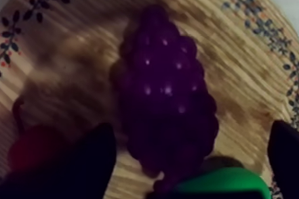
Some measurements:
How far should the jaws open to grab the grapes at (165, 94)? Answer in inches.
2.4 in
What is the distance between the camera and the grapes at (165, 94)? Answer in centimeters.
16.0 cm
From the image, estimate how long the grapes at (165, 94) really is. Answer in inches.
4.1 in
